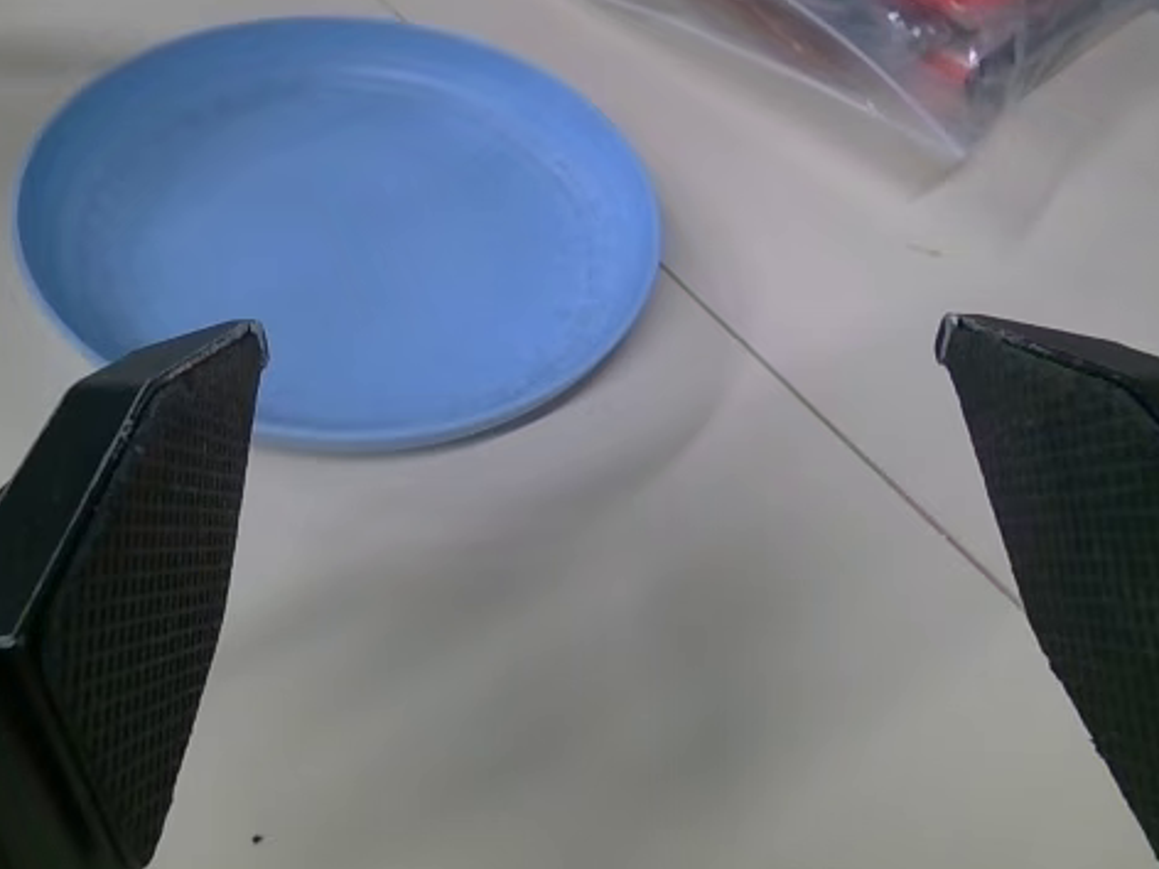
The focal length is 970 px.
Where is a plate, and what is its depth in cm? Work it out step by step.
Position in the image: (337, 214)
Opposite edges: (15, 234), (659, 234)
Span in the image = 659 − 15 = 644 px
Actual span ≈ 19.3 cm
Distance = focal length × actual span / span in the image = 970 × 19.3 / 644 = 29.1 cm
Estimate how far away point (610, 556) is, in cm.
24.1
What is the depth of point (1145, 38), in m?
0.50
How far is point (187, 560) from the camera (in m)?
0.08
